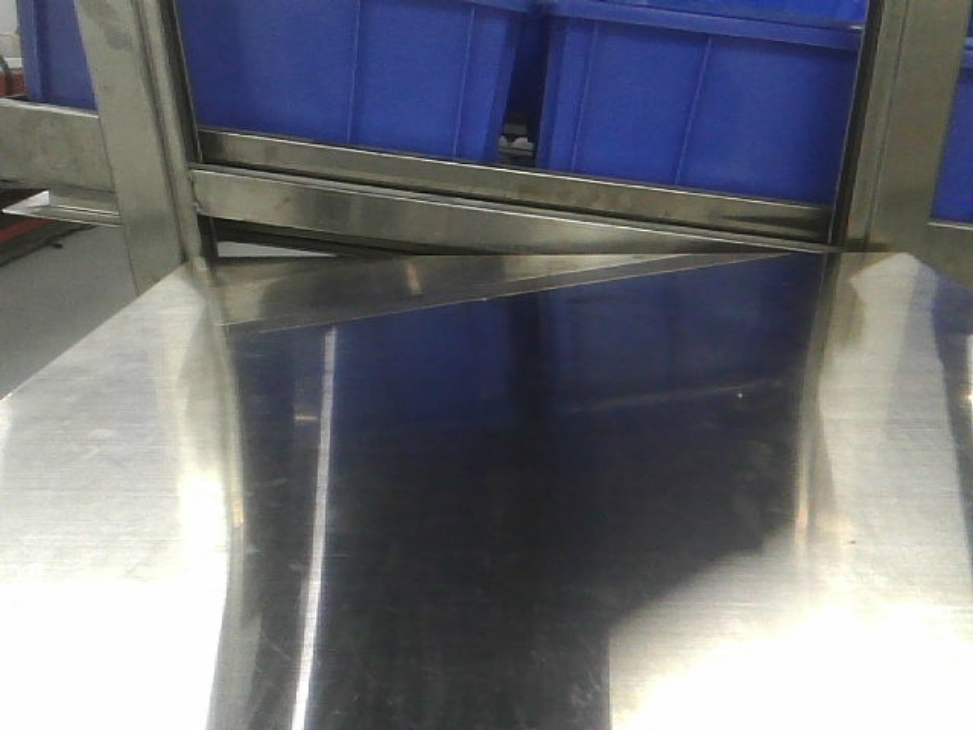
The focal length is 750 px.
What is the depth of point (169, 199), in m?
0.648
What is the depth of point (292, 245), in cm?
73.8
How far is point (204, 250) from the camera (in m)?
0.697
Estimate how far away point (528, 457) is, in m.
0.356
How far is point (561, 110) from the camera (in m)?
0.695
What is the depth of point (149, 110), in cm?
61.5
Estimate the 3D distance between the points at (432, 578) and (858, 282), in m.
0.539
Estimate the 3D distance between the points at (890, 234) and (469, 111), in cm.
38.8
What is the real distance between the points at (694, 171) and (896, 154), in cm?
16.9
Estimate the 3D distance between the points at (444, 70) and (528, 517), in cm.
50.3
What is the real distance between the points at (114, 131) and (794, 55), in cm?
58.9
